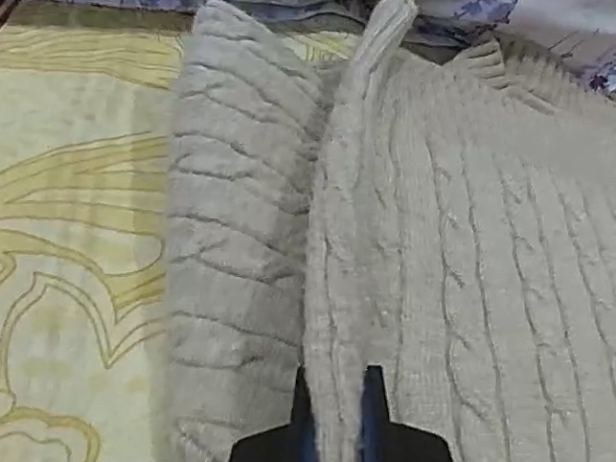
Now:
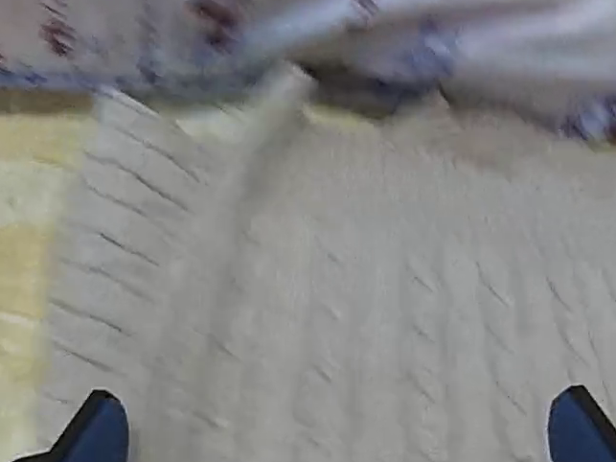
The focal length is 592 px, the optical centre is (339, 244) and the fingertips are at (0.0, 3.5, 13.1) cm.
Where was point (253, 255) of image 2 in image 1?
[383, 171]
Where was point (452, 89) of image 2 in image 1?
[504, 35]
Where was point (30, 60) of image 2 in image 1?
out of view
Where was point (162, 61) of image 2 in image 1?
out of view
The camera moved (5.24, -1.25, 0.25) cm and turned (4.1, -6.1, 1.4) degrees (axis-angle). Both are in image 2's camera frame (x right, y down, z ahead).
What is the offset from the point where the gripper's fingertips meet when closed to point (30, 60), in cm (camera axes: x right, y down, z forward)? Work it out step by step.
Same point in image 1: out of view, so can't triangulate
Depth by eye ~ 20.7 cm
Right of the camera ~ -12.5 cm
Down from the camera ~ -7.4 cm
Offset = (right, down, depth) - fingertips = (-12.5, -7.4, 20.7) - (0.0, 3.5, 13.1) = (-12.5, -10.9, 7.6) cm
Between the fingers? no
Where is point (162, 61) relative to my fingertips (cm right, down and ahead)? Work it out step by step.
Same point in image 1: out of view, so can't triangulate
Depth by eye ~ 21.8 cm
Right of the camera ~ -7.0 cm
Down from the camera ~ -7.2 cm
Offset = (right, down, depth) - fingertips = (-7.0, -7.2, 21.8) - (0.0, 3.5, 13.1) = (-7.0, -10.7, 8.7) cm
Between the fingers? no
